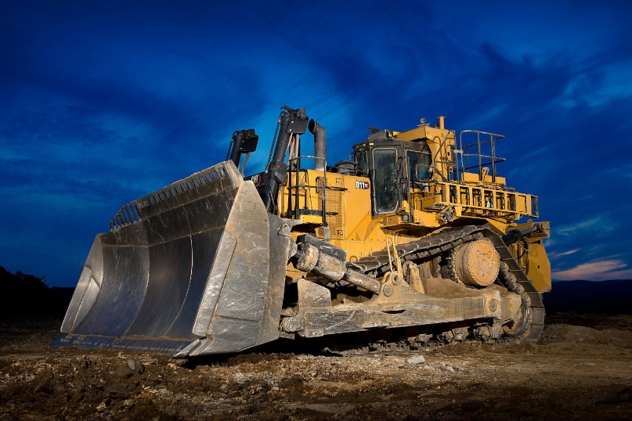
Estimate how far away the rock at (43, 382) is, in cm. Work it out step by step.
Edge pixels: (46, 367), (46, 394)
Real size ≈ 24.7 cm
Apparent size = 394 − 367 = 27 px
Focal length ≈ 640 px
Depth = focal length × real size ÷ apparent size = 640 × 24.7 ÷ 27 = 585.5 cm
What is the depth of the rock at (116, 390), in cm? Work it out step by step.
Edge pixels: (104, 391), (127, 391)
Real size ≈ 21.4 cm
Apparent size = 127 − 104 = 23 px
Depth = focal length × real size ÷ apparent size = 640 × 21.4 ÷ 23 = 595.5 cm
